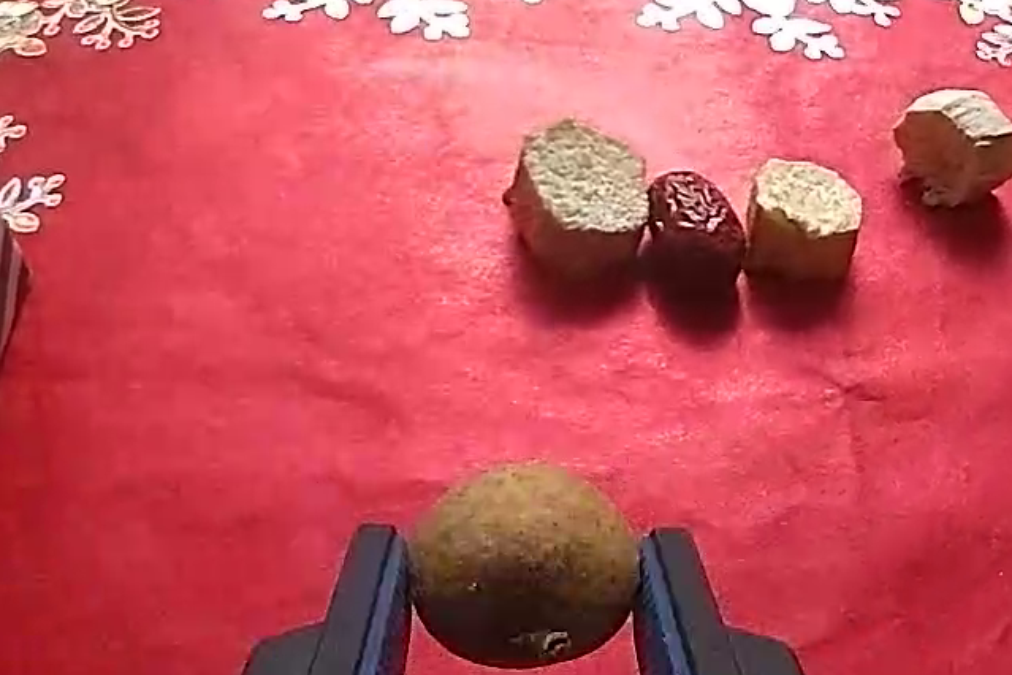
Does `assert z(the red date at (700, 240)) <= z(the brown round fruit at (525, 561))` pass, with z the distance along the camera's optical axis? No
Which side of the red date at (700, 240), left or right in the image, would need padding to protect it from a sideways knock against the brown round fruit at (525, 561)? Left
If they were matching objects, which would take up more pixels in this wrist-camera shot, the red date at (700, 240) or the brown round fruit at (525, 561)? The brown round fruit
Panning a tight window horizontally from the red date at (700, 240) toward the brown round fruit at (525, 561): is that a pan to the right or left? Left
